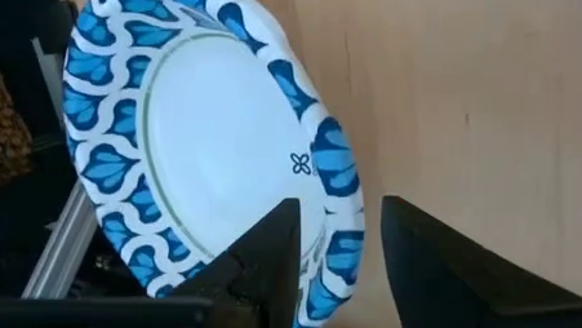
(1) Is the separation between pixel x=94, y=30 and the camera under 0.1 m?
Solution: no
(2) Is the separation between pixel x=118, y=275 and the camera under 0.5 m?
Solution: yes
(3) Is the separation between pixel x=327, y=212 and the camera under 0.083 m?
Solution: no
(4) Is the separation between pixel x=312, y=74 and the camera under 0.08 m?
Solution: no
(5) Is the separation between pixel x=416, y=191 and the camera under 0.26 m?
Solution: yes
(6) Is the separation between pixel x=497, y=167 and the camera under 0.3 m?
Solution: yes
